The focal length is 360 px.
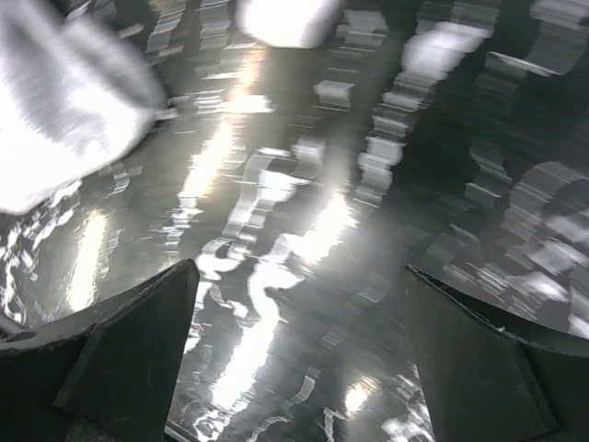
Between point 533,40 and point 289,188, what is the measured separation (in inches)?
5.42

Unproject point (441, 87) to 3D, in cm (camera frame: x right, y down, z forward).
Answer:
(7.0, -6.7, 17.5)

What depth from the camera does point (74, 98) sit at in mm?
232

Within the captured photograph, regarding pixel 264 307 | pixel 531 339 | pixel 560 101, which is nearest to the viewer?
pixel 531 339

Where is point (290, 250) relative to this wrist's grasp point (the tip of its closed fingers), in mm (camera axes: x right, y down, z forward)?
(-3, -3, 81)

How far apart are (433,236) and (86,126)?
23.1cm

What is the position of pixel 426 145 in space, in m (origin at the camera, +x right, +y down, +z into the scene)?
(0.067, -0.041, 0.187)

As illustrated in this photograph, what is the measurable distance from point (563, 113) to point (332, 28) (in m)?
0.117

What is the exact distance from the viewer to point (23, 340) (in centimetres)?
7.1

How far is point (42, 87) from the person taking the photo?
230mm

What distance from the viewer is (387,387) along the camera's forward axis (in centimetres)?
24.8

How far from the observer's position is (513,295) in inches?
7.93

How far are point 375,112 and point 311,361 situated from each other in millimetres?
174

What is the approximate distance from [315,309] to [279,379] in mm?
73

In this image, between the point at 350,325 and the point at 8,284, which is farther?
the point at 8,284

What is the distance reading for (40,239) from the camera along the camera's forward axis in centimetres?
29.0

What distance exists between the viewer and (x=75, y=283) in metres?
0.297

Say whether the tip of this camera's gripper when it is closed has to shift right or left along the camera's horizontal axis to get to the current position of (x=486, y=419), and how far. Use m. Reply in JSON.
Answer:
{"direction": "right", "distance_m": 0.043}

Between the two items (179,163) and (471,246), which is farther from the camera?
(179,163)

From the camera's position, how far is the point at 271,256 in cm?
23.6

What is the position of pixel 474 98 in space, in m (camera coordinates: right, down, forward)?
(0.085, -0.061, 0.173)

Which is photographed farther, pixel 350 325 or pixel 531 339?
pixel 350 325

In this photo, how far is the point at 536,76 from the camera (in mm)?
163

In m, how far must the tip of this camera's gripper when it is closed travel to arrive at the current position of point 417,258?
0.093

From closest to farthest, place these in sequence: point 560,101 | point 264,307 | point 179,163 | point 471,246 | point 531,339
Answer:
point 531,339 → point 560,101 → point 471,246 → point 179,163 → point 264,307

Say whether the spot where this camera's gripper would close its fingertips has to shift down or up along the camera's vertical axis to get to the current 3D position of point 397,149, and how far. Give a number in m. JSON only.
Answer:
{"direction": "up", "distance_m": 0.059}

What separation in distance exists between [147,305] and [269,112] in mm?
135
